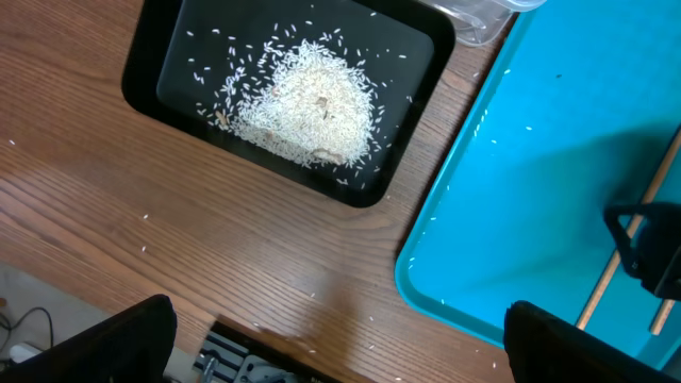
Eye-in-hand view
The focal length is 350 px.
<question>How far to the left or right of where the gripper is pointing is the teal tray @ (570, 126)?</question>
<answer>222 millimetres to the right, roughly.</answer>
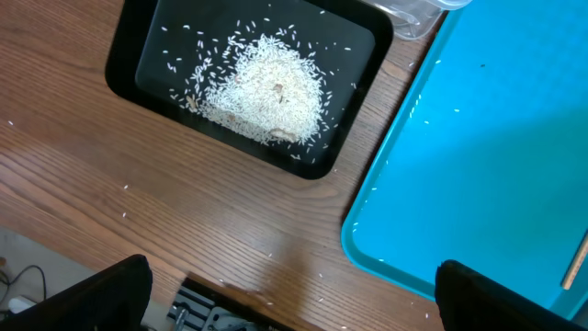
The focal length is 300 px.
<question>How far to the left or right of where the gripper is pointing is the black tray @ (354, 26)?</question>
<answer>65 millimetres to the right, roughly.</answer>
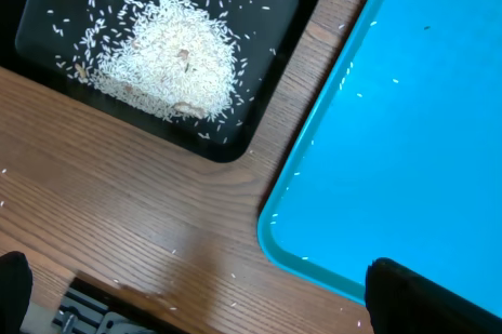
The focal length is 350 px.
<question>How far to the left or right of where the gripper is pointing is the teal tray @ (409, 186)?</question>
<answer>210 millimetres to the right, roughly.</answer>
